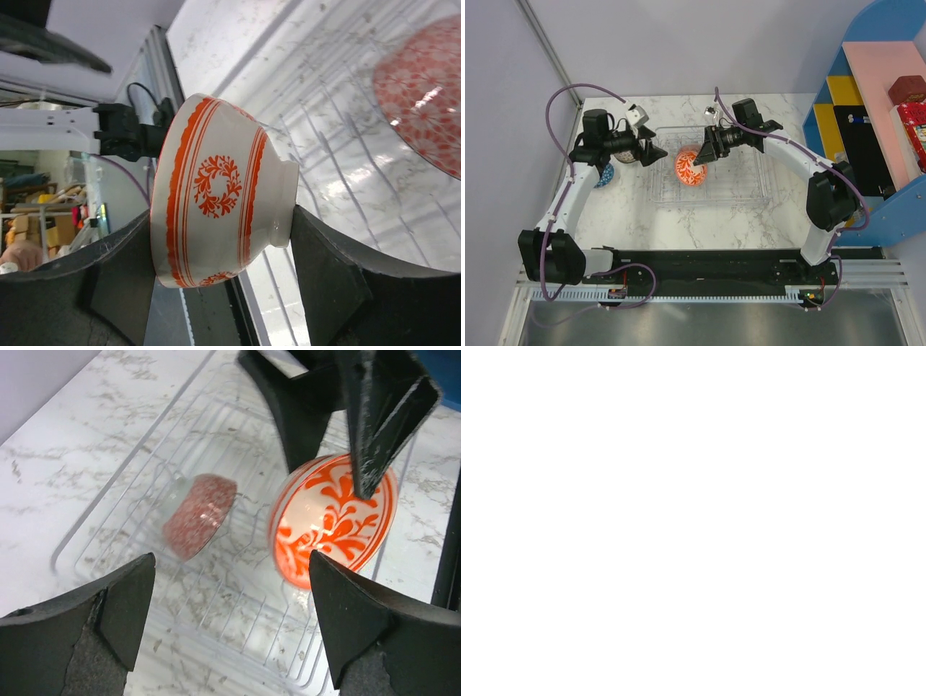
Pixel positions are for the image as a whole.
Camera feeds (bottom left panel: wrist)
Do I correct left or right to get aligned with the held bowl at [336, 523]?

right

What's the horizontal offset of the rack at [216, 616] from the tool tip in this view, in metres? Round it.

0.02 m left

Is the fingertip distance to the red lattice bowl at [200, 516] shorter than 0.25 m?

yes

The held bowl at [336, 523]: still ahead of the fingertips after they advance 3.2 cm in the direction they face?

yes

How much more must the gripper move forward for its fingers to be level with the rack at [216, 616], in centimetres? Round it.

about 6 cm

